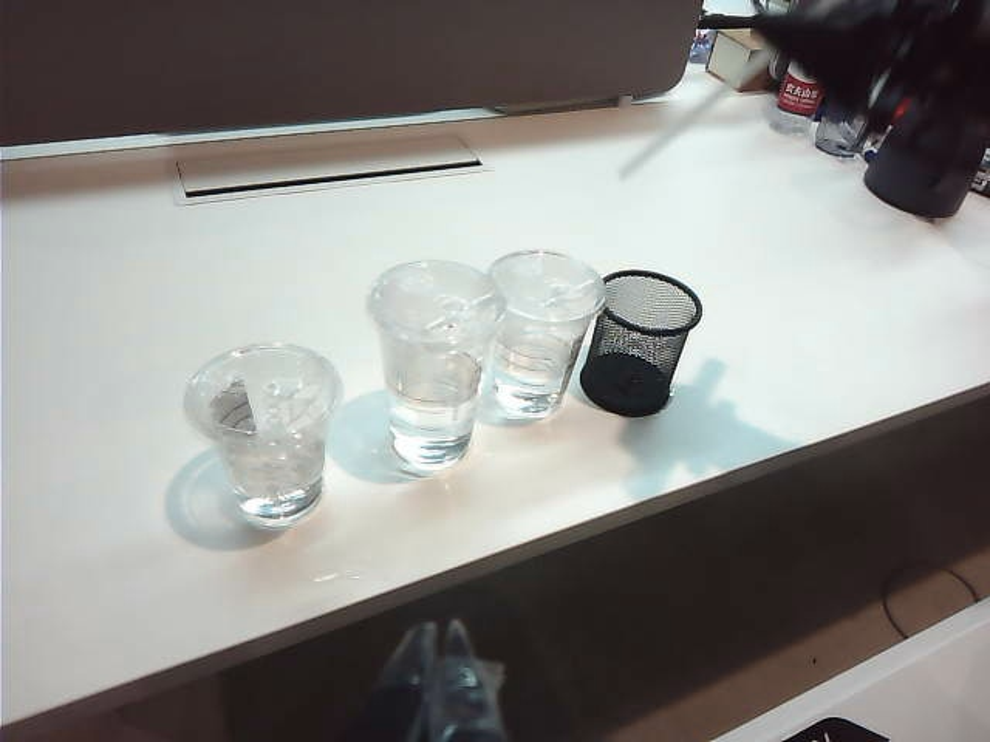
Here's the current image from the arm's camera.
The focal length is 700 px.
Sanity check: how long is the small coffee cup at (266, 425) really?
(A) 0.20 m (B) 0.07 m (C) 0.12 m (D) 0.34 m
C
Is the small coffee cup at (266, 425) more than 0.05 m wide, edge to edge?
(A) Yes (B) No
A
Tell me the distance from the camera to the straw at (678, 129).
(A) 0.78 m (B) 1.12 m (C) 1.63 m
B
